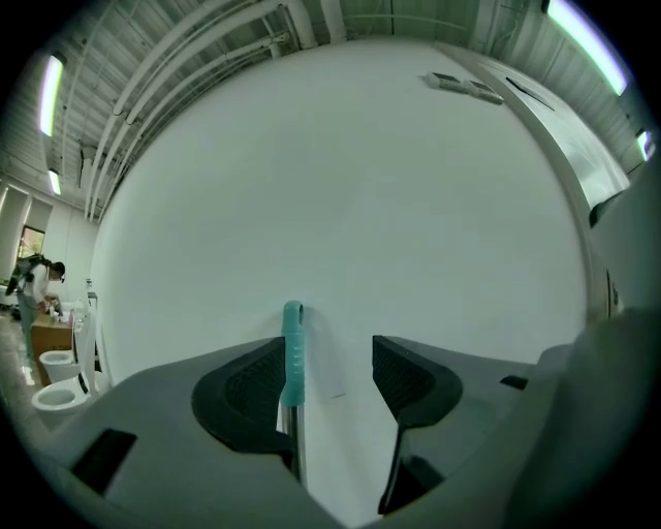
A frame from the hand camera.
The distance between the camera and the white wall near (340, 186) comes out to 18.6 centimeters.
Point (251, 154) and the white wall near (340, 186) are 19.9 centimeters apart.
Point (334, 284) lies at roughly 16.4 centimeters from the camera.
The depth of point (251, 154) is 23.8 centimeters.
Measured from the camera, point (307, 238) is 18.1 centimeters away.
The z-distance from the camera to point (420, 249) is 15.4 centimeters.
